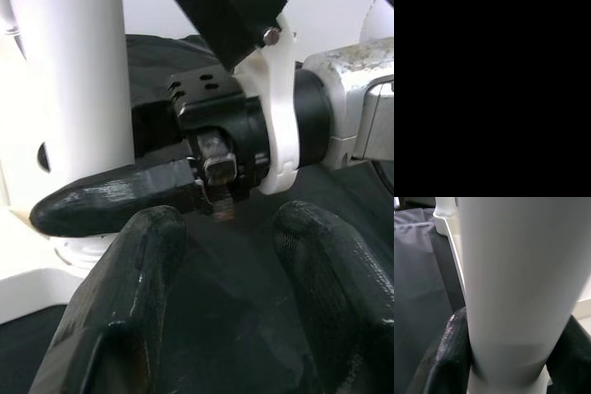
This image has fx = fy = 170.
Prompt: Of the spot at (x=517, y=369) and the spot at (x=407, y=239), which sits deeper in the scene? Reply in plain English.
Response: The spot at (x=407, y=239), I'd say.

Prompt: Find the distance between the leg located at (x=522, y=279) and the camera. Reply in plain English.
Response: Roughly 49 millimeters.

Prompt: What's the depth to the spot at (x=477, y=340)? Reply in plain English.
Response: 60 millimeters from the camera.

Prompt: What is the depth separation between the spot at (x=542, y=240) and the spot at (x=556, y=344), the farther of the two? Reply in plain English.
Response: Close to 22 millimeters.

